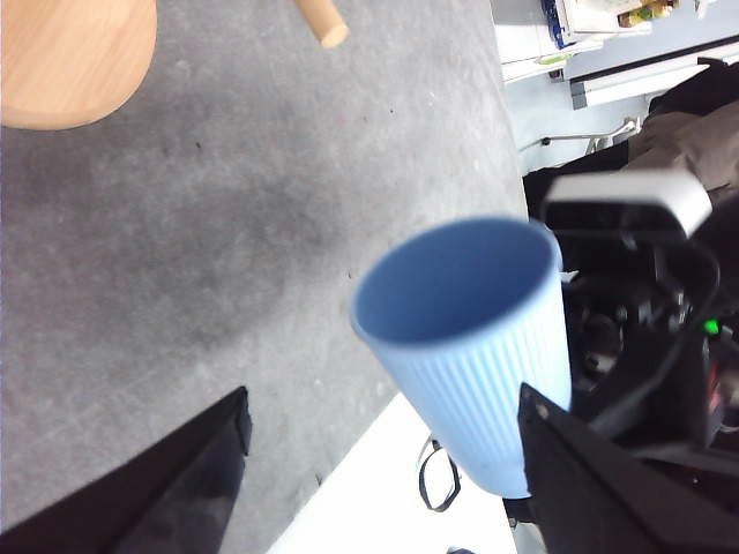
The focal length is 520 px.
* **grey table visible:** yes
